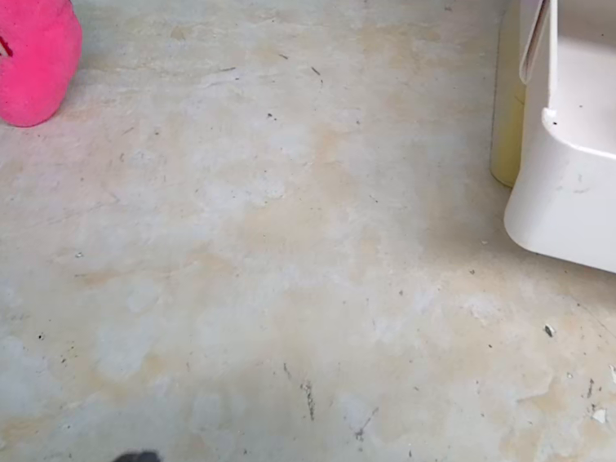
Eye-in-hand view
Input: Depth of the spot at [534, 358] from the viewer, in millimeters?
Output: Roughly 274 millimeters.
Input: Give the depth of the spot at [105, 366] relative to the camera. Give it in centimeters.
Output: Roughly 28.2 centimeters.
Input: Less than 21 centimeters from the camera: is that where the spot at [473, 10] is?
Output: Nope.
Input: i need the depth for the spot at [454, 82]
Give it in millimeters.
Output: Roughly 423 millimeters.
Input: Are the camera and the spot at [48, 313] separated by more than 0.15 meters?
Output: Yep.
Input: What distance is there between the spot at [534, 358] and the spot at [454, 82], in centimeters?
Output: Roughly 23.0 centimeters.
